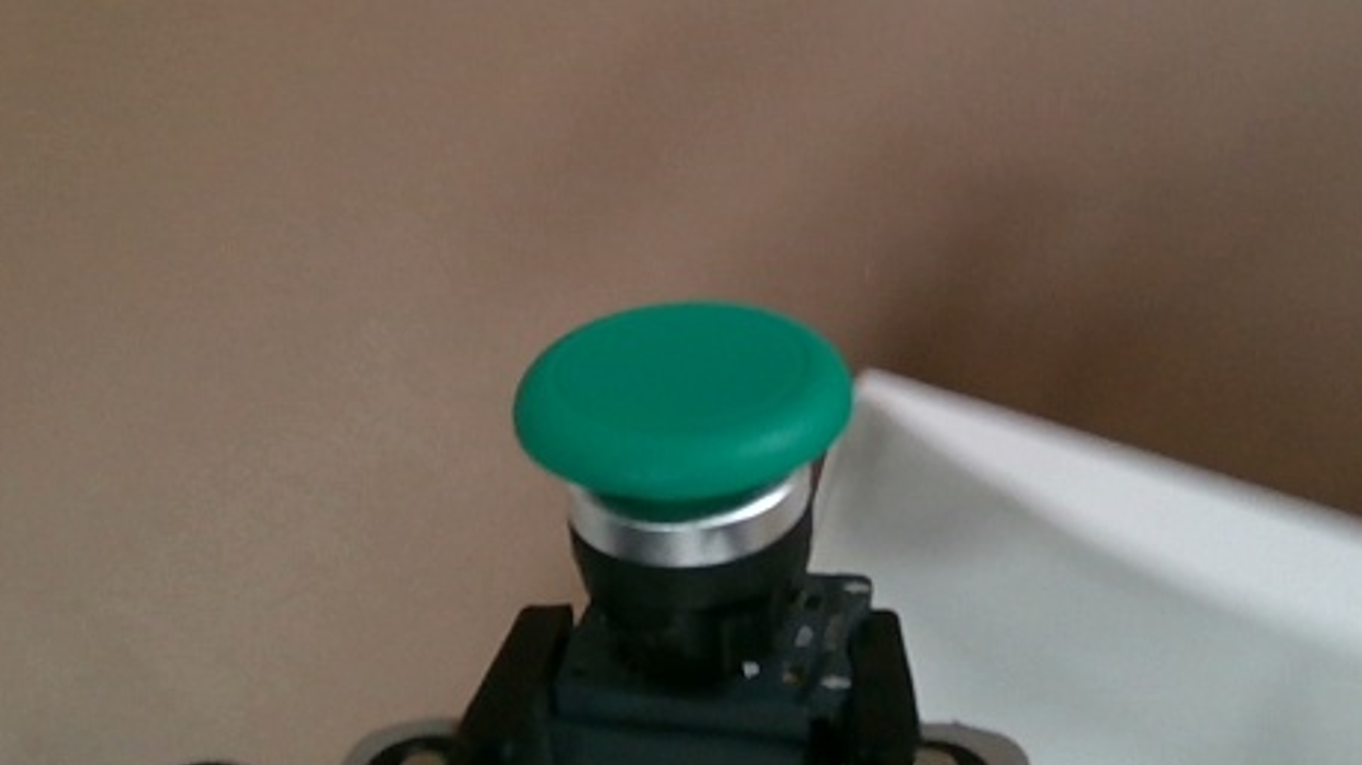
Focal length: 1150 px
Q: In the real world, how wide is the round cap (centimeters)?
A: I'd put it at 3.7 centimeters.
